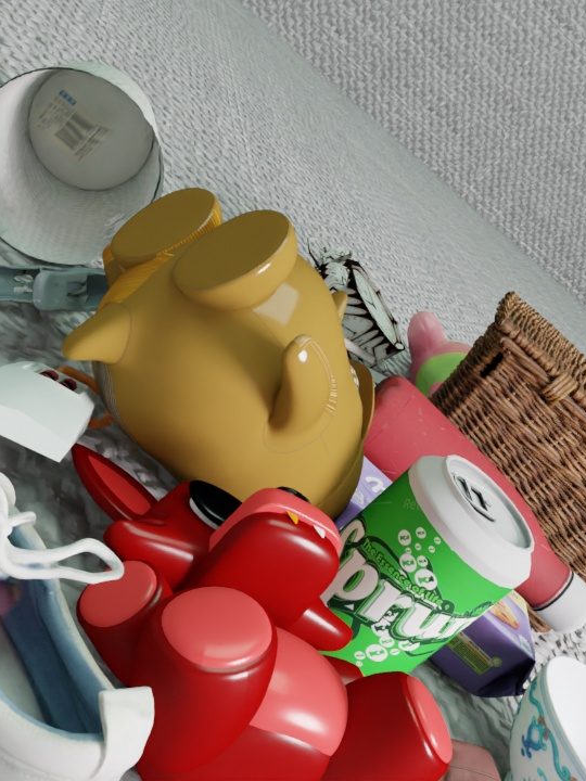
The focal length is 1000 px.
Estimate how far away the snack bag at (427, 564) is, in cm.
69.8
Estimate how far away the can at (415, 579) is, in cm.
57.3
